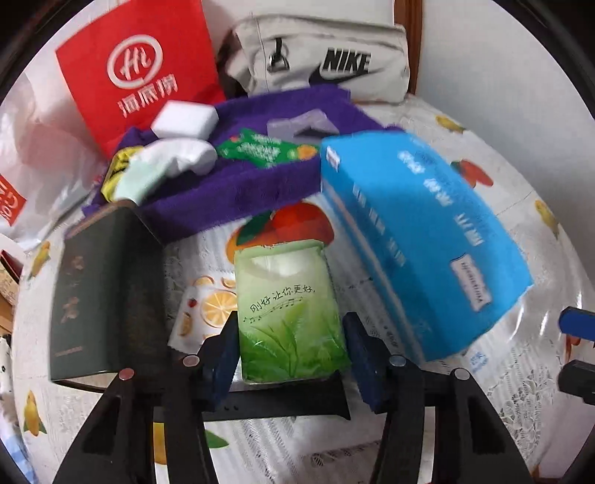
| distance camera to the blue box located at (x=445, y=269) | 8.8 cm. |
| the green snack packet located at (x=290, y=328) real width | 4.8 cm. |
